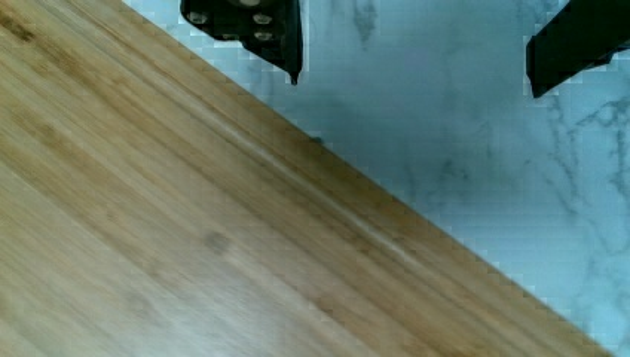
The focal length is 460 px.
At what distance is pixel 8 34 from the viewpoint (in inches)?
8.06

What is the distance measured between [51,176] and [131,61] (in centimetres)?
6.1

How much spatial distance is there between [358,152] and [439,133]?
4.2 cm

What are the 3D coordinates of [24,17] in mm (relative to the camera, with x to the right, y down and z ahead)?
(-136, -71, 209)

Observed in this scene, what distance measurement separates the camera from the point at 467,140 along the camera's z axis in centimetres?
22.4

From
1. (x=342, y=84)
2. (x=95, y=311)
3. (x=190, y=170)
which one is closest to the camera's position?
(x=95, y=311)

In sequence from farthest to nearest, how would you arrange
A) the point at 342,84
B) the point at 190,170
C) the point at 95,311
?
the point at 342,84
the point at 190,170
the point at 95,311

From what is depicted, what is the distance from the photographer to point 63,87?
202 mm

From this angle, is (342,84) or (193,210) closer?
(193,210)

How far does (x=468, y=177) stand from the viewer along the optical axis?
218 millimetres

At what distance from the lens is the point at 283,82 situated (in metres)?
0.220

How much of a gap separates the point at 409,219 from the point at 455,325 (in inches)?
1.90

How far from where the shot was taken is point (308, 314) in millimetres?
188

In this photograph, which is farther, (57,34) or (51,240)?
(57,34)

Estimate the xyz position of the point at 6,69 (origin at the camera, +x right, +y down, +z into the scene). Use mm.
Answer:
(-138, -46, 200)

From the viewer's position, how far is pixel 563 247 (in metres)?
0.215

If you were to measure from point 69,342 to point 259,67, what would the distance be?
140 millimetres

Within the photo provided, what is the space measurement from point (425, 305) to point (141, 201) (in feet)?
0.419

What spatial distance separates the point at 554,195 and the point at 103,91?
0.705ft

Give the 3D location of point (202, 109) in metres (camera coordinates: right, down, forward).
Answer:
(-0.054, -0.029, 0.208)

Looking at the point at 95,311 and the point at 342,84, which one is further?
the point at 342,84

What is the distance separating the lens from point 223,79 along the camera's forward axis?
8.41 inches

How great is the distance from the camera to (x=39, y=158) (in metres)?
0.192
